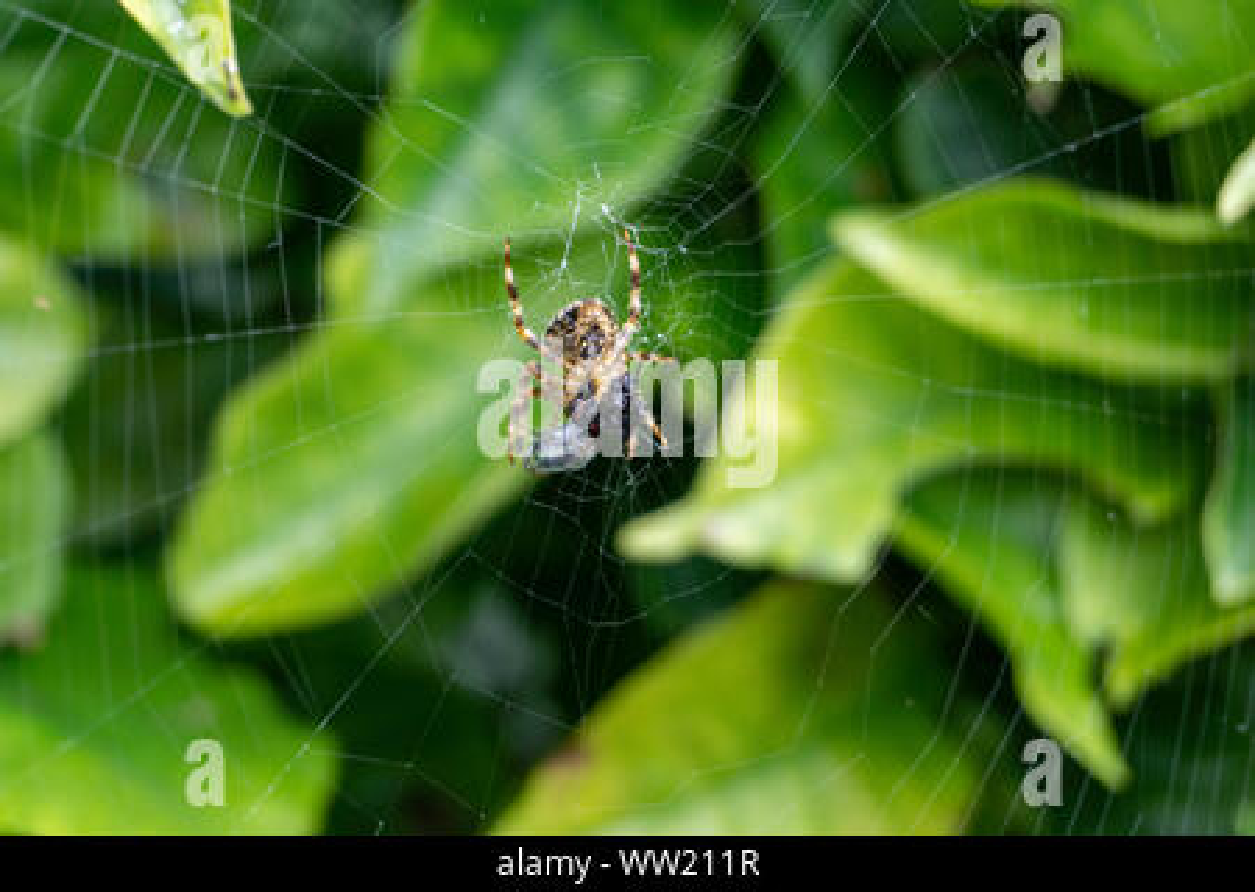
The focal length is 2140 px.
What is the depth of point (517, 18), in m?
0.279
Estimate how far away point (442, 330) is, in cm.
28.8
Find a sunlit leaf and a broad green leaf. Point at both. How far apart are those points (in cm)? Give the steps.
Sunlit leaf: at (383, 441), depth ≈ 28.3 cm
Broad green leaf: at (904, 430), depth ≈ 27.5 cm
Gap across the image ≈ 6.8 cm
Depth gap = 28.3 - 27.5 = 0.8 cm
Total distance = √(gap across the image² + depth gap²) = √(6.8² + 0.8²) = 6.8 cm
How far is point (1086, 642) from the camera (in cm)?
27.6
